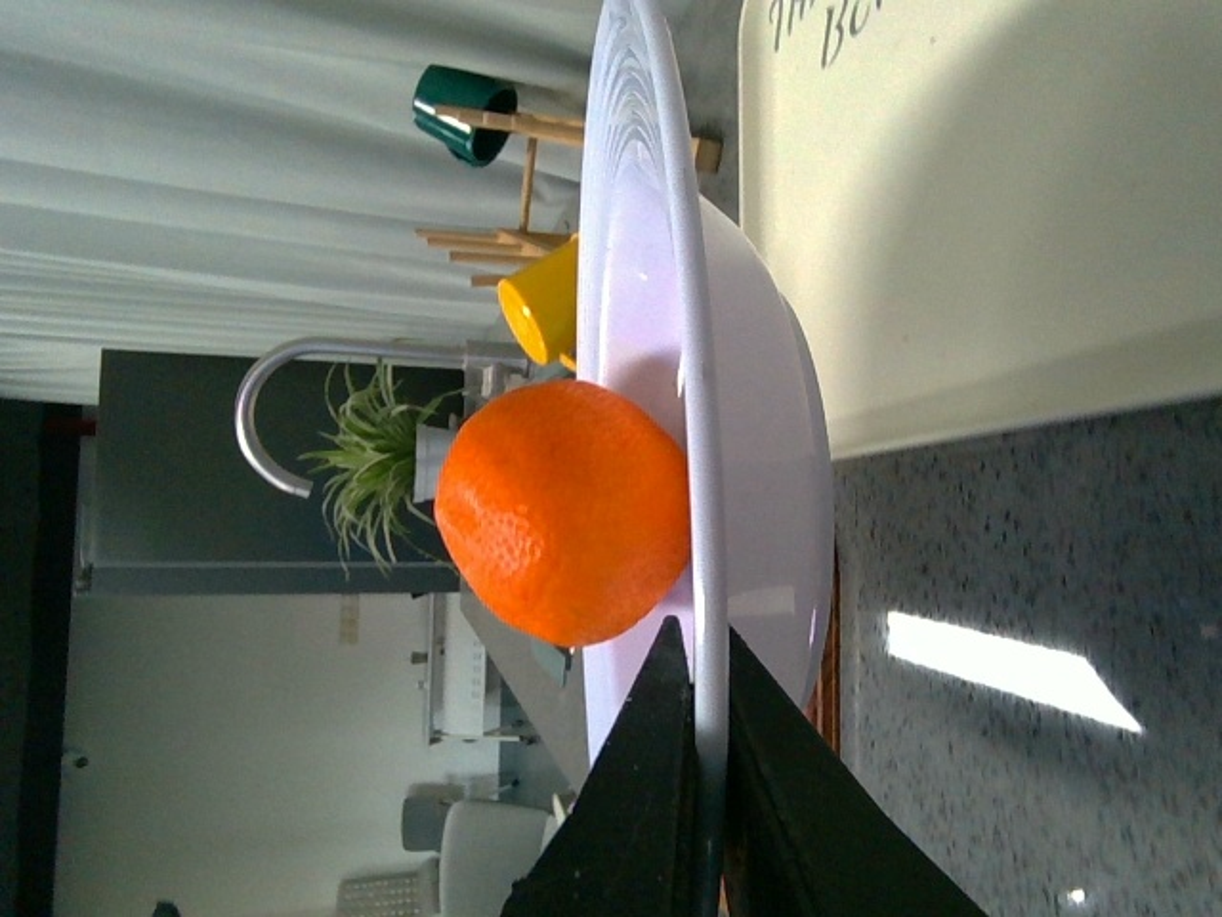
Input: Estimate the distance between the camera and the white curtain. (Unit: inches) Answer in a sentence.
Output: The white curtain lies at roughly 32.2 in from the camera.
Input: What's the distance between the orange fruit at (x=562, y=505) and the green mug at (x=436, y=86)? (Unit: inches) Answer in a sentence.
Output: The orange fruit at (x=562, y=505) and the green mug at (x=436, y=86) sit about 24.1 in from each other.
